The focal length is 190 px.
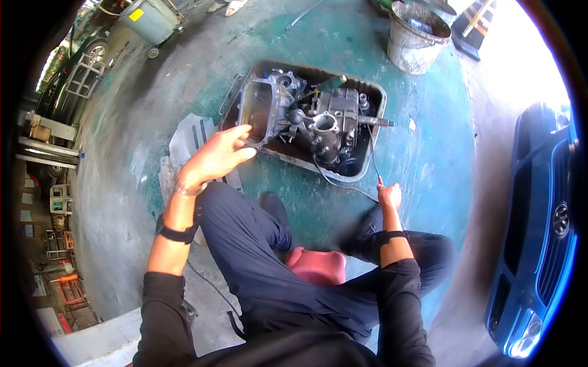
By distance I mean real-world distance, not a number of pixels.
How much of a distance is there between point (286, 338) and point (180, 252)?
240 millimetres

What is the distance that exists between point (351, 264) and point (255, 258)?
19.26 inches

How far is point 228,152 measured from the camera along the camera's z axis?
0.30 meters

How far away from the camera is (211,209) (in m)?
0.38

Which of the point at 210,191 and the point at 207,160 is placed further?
the point at 210,191

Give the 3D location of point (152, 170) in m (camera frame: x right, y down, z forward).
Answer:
(-0.892, -0.108, 0.932)

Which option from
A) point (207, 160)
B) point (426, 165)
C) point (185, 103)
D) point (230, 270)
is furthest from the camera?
point (185, 103)

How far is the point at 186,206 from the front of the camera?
0.27m

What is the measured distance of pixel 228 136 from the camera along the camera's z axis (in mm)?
294

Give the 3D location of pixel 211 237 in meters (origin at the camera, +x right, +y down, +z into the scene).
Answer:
(-0.183, 0.110, 0.378)

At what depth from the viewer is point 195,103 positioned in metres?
0.90

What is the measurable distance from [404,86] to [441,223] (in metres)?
0.67

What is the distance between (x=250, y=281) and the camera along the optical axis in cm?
37.9

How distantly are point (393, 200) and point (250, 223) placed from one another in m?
0.39

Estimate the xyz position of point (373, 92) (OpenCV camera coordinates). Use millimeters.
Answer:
(322, -387, 648)

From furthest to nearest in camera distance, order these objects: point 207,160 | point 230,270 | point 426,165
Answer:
point 426,165
point 230,270
point 207,160

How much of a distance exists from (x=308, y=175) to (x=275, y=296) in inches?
20.00

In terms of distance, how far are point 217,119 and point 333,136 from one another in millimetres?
658

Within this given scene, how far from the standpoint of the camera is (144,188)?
939 millimetres

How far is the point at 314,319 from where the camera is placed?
34.6cm

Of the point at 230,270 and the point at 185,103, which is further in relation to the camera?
the point at 185,103

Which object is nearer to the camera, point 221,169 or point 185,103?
point 221,169

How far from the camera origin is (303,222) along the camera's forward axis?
0.77 metres
